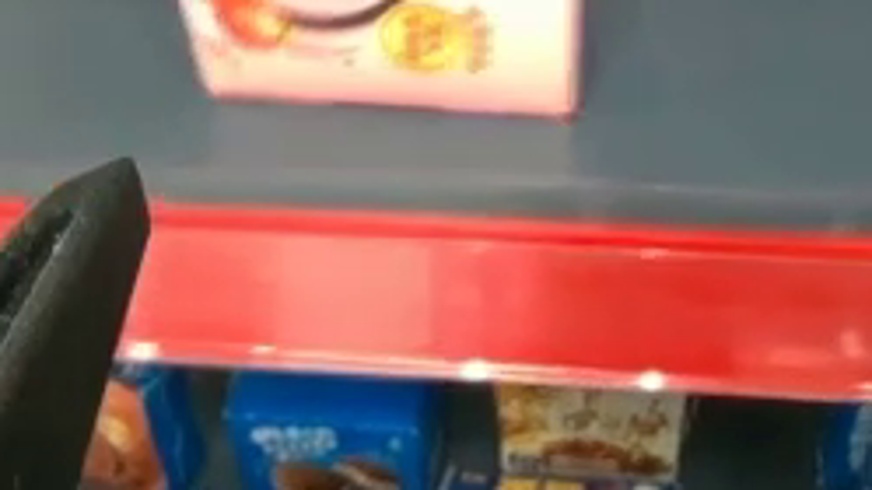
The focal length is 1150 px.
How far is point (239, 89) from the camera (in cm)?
29.6
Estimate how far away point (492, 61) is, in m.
0.281
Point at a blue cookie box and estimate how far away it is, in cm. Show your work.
Position in the image: (316, 421)
Endpoints: (231, 433), (436, 451)
Apparent size = sqrt((436 - 231)^2 + (451 - 433)^2) = 206 px
Actual size ≈ 11.5 cm
Depth = focal length * actual size / apparent size = 1150 * 11.5 / 206 = 64.2 cm
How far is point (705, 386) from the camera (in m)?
0.280
